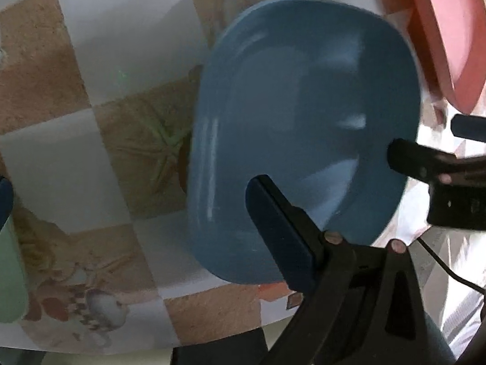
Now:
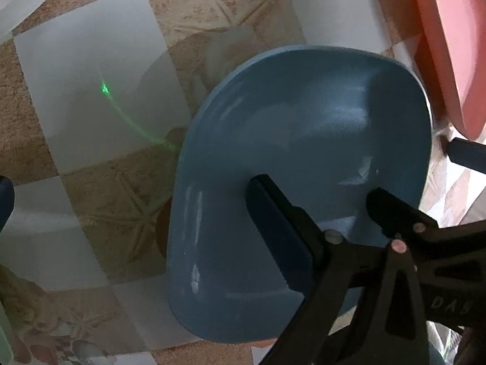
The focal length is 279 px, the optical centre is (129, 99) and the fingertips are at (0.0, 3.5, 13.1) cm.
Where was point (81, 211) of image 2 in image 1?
[109, 142]
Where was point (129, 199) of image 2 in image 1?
[154, 130]
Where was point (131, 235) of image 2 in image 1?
[155, 166]
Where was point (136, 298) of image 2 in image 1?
[155, 237]
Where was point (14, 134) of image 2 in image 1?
[50, 70]
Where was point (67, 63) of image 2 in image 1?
[102, 5]
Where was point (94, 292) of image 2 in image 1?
[114, 231]
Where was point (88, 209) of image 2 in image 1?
[116, 140]
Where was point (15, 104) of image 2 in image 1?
[53, 42]
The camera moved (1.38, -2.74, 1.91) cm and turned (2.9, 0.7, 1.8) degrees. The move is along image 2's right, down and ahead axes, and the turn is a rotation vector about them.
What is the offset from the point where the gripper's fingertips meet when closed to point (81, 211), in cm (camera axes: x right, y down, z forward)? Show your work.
Match in image 1: (109, 142)
Lens distortion: too large to triangulate
Depth ≈ 14.6 cm
Right of the camera ≈ -2.7 cm
Down from the camera ≈ 6.3 cm
Offset = (right, down, depth) - fingertips = (-2.7, 6.3, 14.6) - (0.0, 3.5, 13.1) = (-2.7, 2.8, 1.5) cm
Would the fingertips close on that exact spot? no
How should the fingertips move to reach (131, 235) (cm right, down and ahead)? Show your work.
Match in image 1: (155, 166)
Lens distortion: too large to triangulate
Depth ≈ 14.4 cm
Right of the camera ≈ 0.1 cm
Down from the camera ≈ 7.7 cm
Offset = (right, down, depth) - fingertips = (0.1, 7.7, 14.4) - (0.0, 3.5, 13.1) = (0.1, 4.2, 1.3) cm
Would the fingertips close on that exact spot? no
